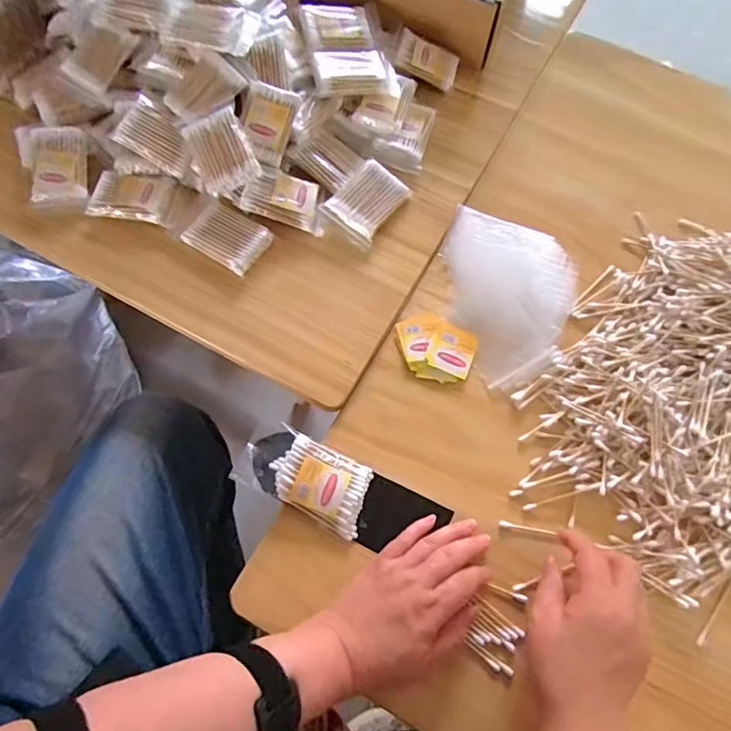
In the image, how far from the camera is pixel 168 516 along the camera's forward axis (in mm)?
494

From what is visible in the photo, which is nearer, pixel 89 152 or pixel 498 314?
pixel 498 314

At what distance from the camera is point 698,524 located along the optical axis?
447 mm

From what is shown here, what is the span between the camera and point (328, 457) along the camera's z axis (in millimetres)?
457

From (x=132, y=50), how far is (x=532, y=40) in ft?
1.562

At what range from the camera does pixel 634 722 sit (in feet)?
1.389

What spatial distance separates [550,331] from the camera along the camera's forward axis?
0.503 meters

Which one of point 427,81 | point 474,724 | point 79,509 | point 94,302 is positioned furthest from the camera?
point 94,302

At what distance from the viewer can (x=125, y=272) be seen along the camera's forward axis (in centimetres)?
57.9

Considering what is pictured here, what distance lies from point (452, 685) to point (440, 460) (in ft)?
0.584

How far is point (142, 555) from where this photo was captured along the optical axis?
1.502ft

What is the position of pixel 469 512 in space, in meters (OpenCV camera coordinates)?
(0.091, 0.129, 0.460)

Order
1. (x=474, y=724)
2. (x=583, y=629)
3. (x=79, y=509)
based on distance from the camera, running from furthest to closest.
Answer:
(x=79, y=509)
(x=474, y=724)
(x=583, y=629)

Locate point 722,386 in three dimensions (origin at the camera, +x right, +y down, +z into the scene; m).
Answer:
(0.328, 0.020, 0.481)

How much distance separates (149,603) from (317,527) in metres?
0.152

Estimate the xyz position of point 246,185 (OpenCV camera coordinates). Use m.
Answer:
(-0.120, -0.182, 0.527)

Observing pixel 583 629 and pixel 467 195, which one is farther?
pixel 467 195

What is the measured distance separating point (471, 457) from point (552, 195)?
1.055 ft

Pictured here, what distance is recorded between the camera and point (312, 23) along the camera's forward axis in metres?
0.561

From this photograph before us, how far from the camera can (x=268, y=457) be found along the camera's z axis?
0.457 m

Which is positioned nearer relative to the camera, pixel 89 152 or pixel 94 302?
pixel 89 152

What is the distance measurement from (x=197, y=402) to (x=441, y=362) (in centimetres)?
68.4

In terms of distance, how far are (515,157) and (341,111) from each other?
0.206m
